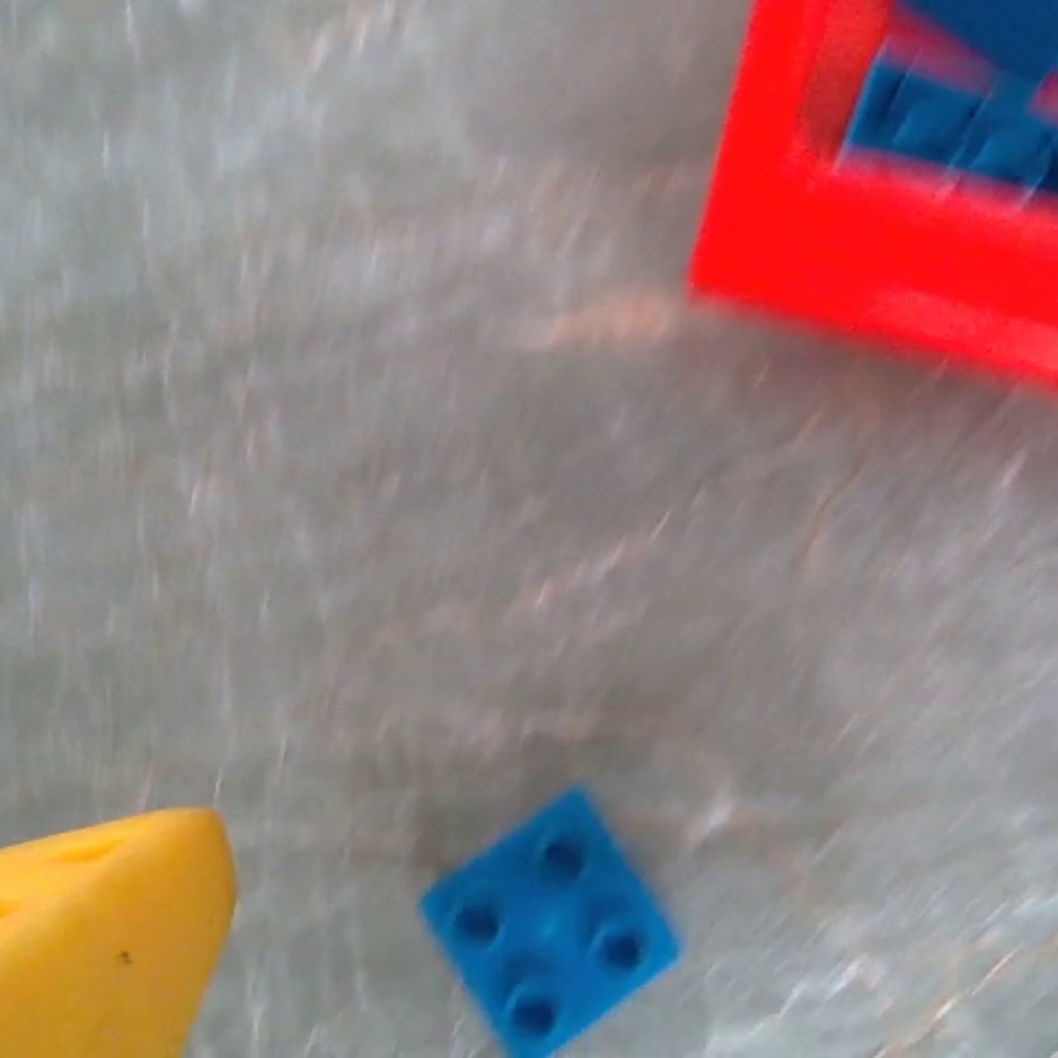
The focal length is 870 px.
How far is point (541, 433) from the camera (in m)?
0.176
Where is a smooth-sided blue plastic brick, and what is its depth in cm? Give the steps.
Position in the image: (547, 924)
Endpoints: (494, 845), (605, 1012)
Apparent span = √((605 − 494)² + (1012 − 845)²) = 201 px
Real span ≈ 3.1 cm
Depth = focal length × real span / apparent span = 870 × 3.1 / 201 = 13.4 cm
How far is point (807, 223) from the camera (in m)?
0.144
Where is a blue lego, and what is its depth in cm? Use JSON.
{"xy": [915, 115], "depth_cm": 16.7}
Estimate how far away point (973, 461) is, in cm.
17.9
